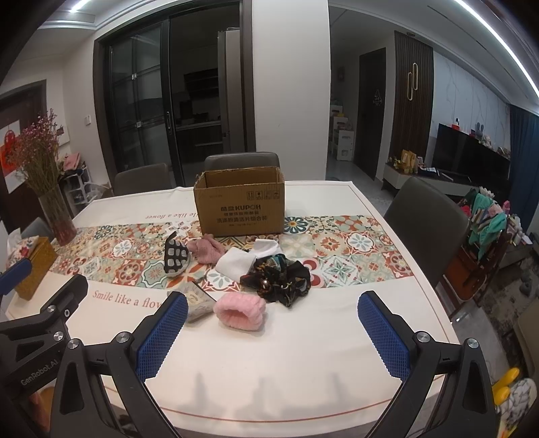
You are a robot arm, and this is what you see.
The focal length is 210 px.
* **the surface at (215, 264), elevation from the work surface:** 0.0cm
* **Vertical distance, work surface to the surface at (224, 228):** 3.3cm
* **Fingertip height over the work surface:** 24.4cm
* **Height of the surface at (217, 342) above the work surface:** 0.0cm
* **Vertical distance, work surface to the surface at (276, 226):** 2.8cm
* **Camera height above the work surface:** 35.0cm
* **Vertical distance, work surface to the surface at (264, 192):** 13.0cm
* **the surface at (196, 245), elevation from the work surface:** 4.4cm
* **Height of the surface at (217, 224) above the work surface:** 4.8cm
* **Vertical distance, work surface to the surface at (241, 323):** 2.1cm
